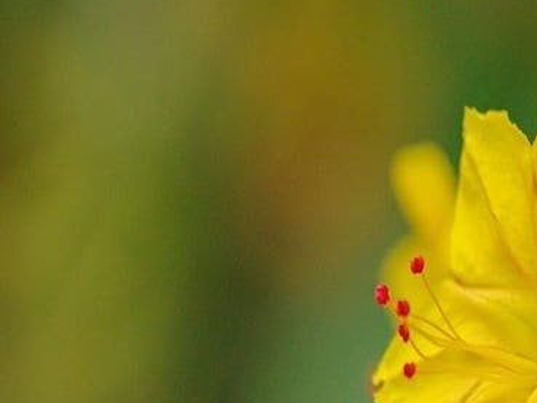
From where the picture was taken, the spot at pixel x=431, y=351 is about 18.7 cm away.
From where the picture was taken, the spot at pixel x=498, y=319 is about 18.3 cm away.
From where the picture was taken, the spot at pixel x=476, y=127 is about 17.9 cm away.
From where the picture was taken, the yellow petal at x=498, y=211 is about 17.8 cm away.
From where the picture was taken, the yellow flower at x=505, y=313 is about 18.3 cm away.
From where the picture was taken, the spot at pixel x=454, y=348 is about 18.6 cm away.
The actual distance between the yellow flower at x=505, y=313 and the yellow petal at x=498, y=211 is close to 0.9 cm.
